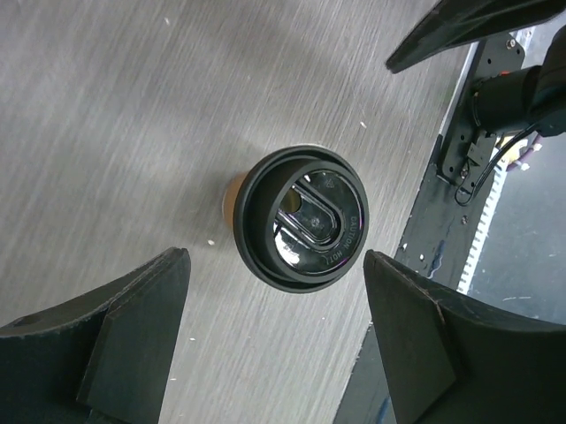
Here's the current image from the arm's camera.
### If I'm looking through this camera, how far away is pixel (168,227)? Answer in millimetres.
I'd say 270 mm.

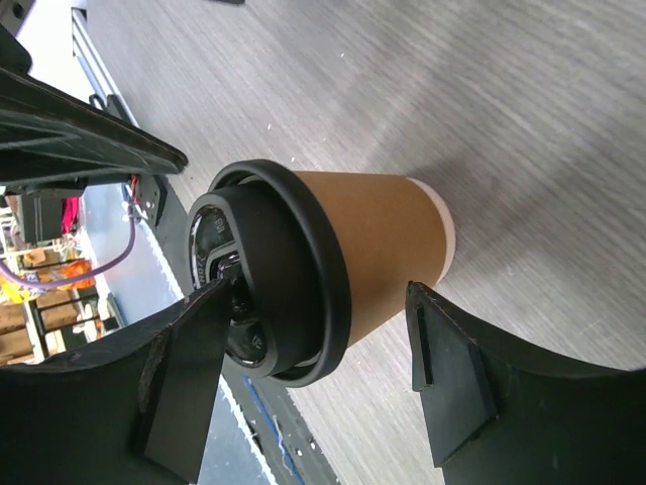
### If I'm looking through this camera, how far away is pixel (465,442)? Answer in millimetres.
I'd say 85 mm.

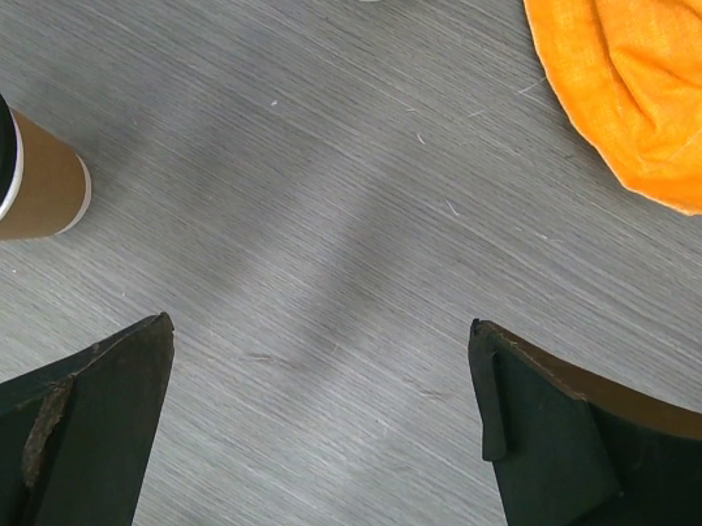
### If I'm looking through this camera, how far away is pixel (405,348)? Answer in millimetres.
I'd say 323 mm.

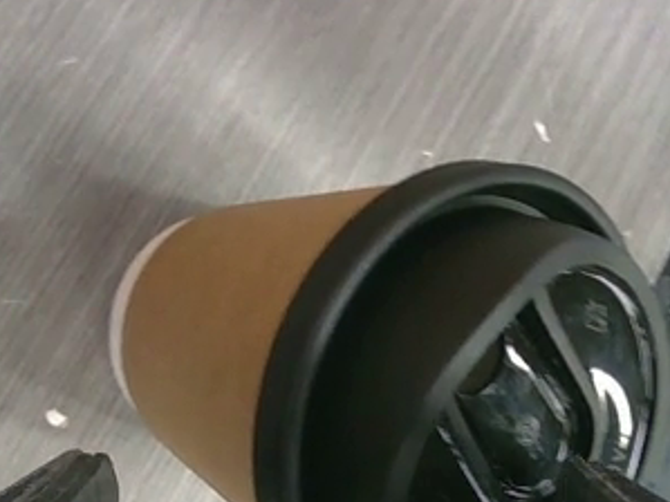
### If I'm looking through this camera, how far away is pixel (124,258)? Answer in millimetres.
I'd say 214 mm.

